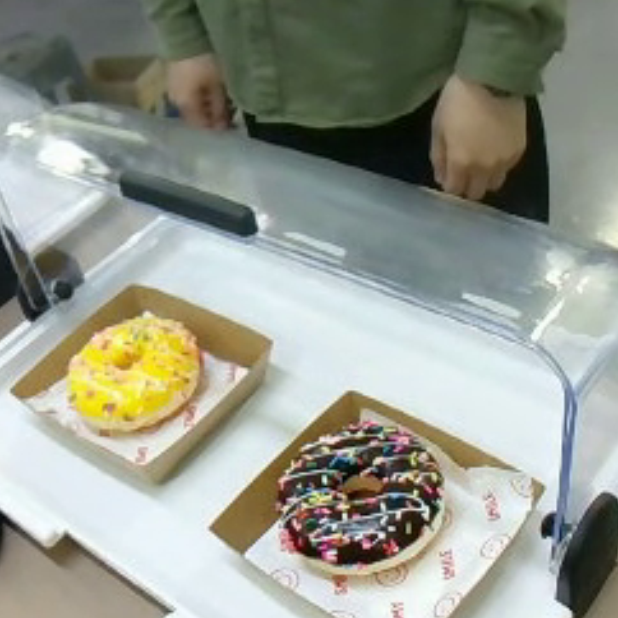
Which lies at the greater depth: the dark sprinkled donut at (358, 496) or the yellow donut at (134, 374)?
The farther one is the yellow donut.
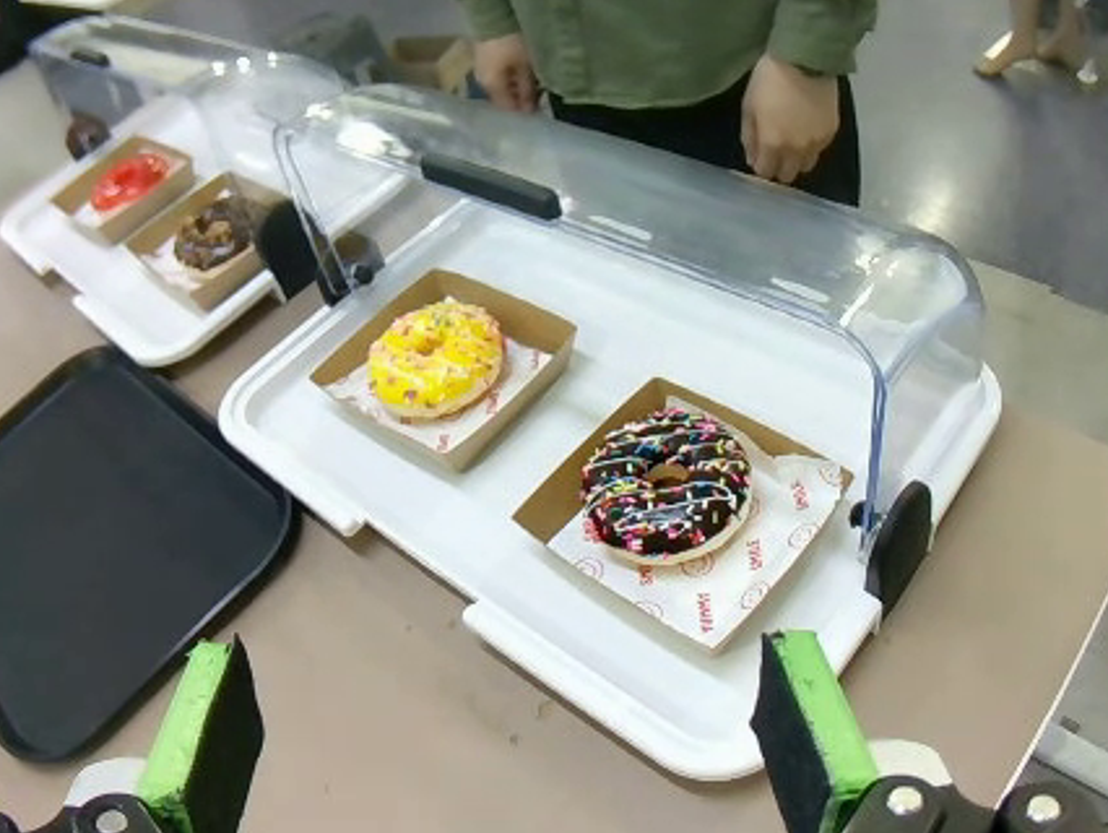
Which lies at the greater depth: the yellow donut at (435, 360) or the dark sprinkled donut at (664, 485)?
The farther one is the yellow donut.
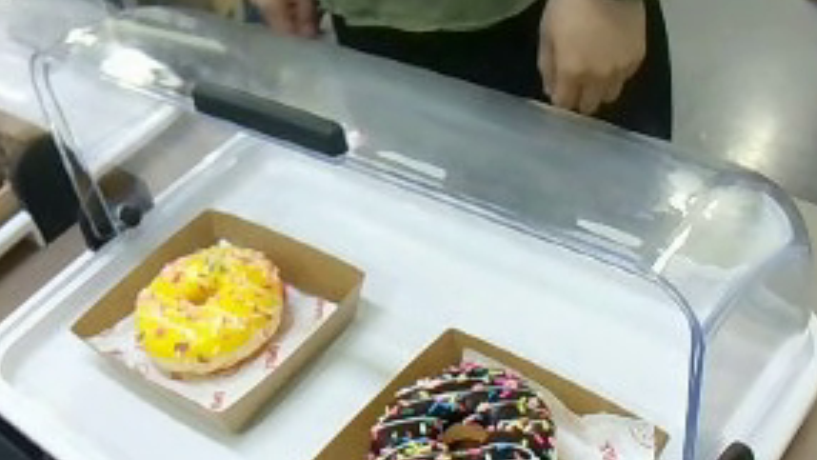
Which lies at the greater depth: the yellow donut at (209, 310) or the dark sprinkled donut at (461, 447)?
The farther one is the yellow donut.
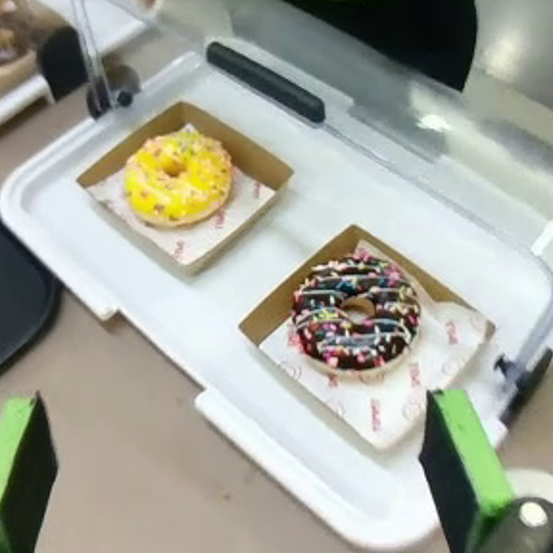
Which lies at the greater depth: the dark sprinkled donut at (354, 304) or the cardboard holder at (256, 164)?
The farther one is the cardboard holder.
